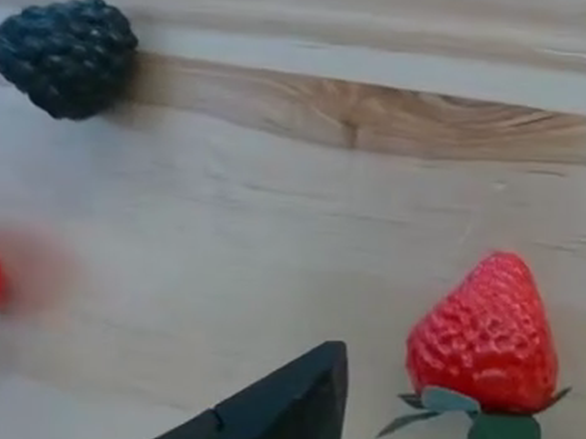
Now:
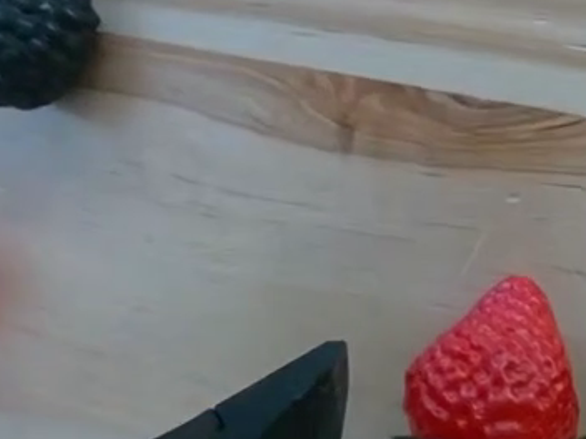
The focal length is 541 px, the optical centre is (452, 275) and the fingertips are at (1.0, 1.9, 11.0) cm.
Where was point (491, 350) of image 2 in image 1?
[478, 311]
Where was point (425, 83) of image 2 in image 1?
[418, 87]
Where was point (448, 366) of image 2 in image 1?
[442, 326]
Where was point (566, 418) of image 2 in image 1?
[545, 367]
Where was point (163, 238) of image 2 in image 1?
[194, 230]
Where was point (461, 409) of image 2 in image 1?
[453, 360]
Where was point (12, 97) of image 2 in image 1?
[67, 110]
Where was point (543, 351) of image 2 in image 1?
[523, 311]
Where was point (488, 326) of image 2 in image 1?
[476, 292]
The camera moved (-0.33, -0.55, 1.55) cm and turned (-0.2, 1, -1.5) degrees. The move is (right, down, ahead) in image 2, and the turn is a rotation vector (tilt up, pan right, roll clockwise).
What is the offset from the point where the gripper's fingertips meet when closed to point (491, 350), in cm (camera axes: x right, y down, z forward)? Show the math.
Match in image 1: (478, 311)
Lens distortion: small
Without the rotation = (478, 311) rotated by (0.2, -1, 1.5) degrees = (468, 310)
Disparity in y = 310 - 350 = -40 px
Pixels from centre = 310 - 275 = 35 px
Depth = (focal length * move down - pixels from centre * move ahead) / disparity = (541 * (-0.55) - 35 * 1.55) / (-40) = (-297.55 - 54.25) / (-40) = -351.8 / (-40) = 8.8 cm
Right of the camera = (x - centre x) * depth / focal length = (491 - 452) * 8.8 / 541 = 0.6 cm
Down from the camera = (y - centre y) * depth / focal length = (350 - 275) * 8.8 / 541 = 1.2 cm
Offset = (right, down, depth) - fingertips = (0.6, 1.2, 8.8) - (1.0, 1.9, 11.0) = (-0.4, -0.7, -2.2) cm
If I closed now, would that point be between the fingertips? maybe
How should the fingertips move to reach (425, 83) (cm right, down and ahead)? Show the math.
Match in image 1: (418, 87)
Lens distortion: small
Without the rotation = (418, 87) rotated by (0.2, -1, 1.5) degrees = (413, 84)
Disparity in x = 413 - 425 = -12 px
Pixels from centre = 413 - 452 = -39 px
Depth = (focal length * move right - pixels from centre * move ahead) / disparity = (541 * (-0.33) - (-39) * 1.55) / (-12) = (-178.53 - (-60.45)) / (-12) = -118.08 / (-12) = 9.8 cm
Right of the camera = (x - centre x) * depth / focal length = (425 - 452) * 9.8 / 541 = -0.5 cm
Down from the camera = (y - centre y) * depth / focal length = (83 - 275) * 9.8 / 541 = -3.5 cm
Offset = (right, down, depth) - fingertips = (-0.5, -3.5, 9.8) - (1.0, 1.9, 11.0) = (-1.5, -5.4, -1.2) cm
If I closed now, would that point be between the fingertips? no
